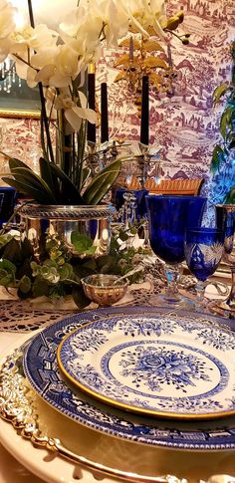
- Ranking the white orchid flower at (56, 66) and the black taper candle at (144, 113) by distance from the camera, which comes out farther? Reply in plain English.
- The black taper candle is more distant.
- What's the straight distance from the black taper candle at (144, 113) over to the small silver dish at (105, 288)? Reply in plain English.
- Approximately 659 millimetres.
- How far is the silver vase at (68, 225) from me, looking through this camera? Reply in plain English.
- I'd say 1135 millimetres.
- Guess how far the small silver dish at (105, 288) is from the lens. Reply in plain English.
- Close to 1079 millimetres.
- What depth does the camera see pixel (40, 414) at? Reply in plain English.
- Its depth is about 757 millimetres.
- The green leaf at (102, 183) vs pixel (123, 344), which is nearer the lens? Reply in plain English.
- I'd say pixel (123, 344).
- Could you estimate how far pixel (66, 378) is from the camera? Reply in plain English.
- 770 millimetres or so.
- the depth at pixel (47, 297)? Reply in plain English.
- Roughly 1121 millimetres.
